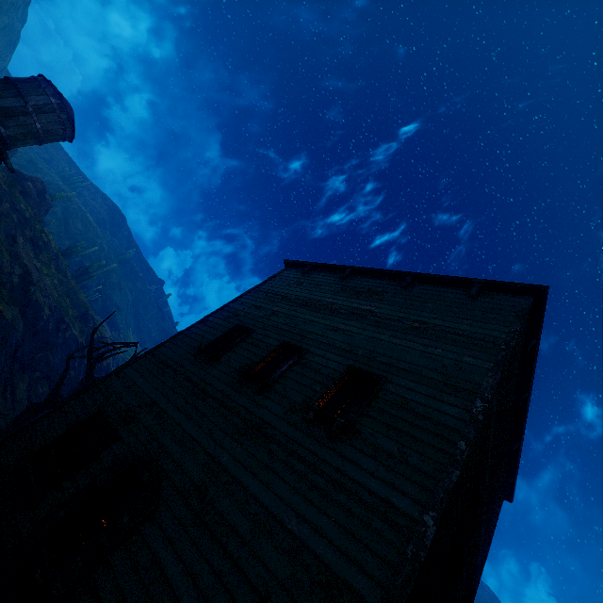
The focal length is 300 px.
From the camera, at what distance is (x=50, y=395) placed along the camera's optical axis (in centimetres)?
1325

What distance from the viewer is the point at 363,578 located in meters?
3.29

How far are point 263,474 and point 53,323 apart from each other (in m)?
26.6

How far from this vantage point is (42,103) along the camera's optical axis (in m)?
12.7

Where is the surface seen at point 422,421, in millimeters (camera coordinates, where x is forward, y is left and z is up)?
(4777, -1918, -1903)

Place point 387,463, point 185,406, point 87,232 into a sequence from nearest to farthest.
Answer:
point 387,463 → point 185,406 → point 87,232

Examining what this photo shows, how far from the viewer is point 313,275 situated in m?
10.9

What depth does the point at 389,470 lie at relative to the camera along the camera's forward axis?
4.24 meters

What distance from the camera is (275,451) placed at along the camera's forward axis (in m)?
4.90

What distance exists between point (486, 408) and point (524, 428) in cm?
582

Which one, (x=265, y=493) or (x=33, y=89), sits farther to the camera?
(x=33, y=89)

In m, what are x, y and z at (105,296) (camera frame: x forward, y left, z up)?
(54.56, 35.38, 0.94)

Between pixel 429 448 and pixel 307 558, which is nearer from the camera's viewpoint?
pixel 307 558

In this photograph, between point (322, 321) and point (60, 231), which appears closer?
point (322, 321)

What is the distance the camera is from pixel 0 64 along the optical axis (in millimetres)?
67188

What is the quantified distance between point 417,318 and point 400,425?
3072mm

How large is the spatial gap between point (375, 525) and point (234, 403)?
3.38 metres

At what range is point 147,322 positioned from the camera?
78.1 metres

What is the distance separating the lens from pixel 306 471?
4.49 meters

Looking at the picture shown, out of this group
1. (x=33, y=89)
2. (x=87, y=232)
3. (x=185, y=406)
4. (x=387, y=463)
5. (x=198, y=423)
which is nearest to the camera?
(x=387, y=463)

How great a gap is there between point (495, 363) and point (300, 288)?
612 centimetres

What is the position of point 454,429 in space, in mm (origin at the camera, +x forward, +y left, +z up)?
(4551, -2311, -1927)

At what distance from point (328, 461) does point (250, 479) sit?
1225 mm
